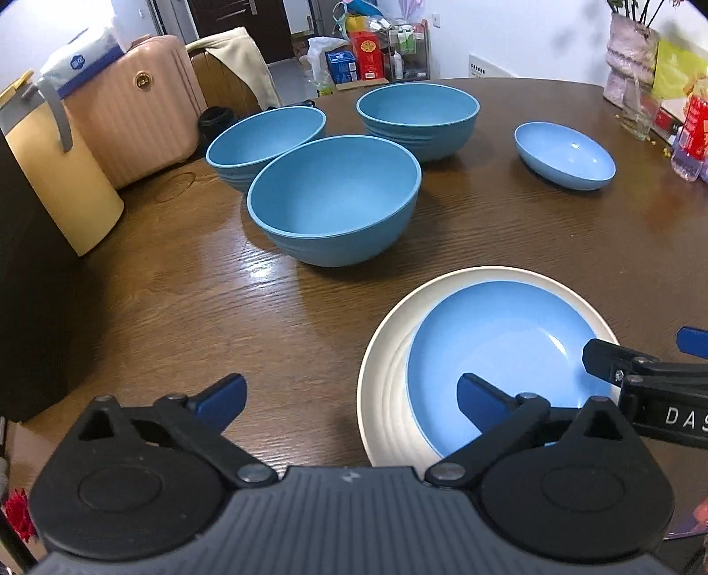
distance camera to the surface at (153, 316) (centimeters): 30.8
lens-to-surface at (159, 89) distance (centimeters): 37.9
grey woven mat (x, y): Grey woven mat not visible.
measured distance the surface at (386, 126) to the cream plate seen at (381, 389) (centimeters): 27.2
